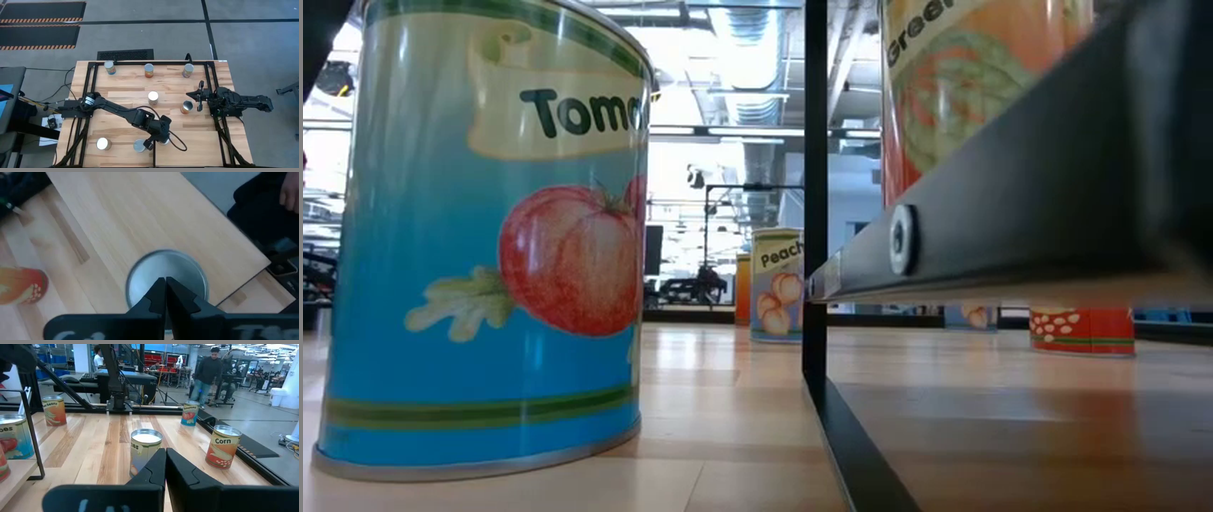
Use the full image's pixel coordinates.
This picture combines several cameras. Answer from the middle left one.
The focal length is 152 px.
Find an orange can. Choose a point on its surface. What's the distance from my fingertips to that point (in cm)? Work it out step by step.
Where the fingertips would meet: pixel (164, 283), depth ≈ 11.0 cm
Orange can: pixel (21, 286), depth ≈ 23.8 cm
Ahead = object depth − fingertip depth = 23.8 − 11.0 = 12.8 cm
Right of the fingertips ≈ -21.6 cm
Down from the fingertips ≈ 2.7 cm
Total distance = √(ahead² + right² + down²) = √(12.8² + (-21.6)² + 2.7²) = 25.3 cm
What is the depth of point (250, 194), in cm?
60.7
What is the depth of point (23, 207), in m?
0.341
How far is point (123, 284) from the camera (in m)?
0.224
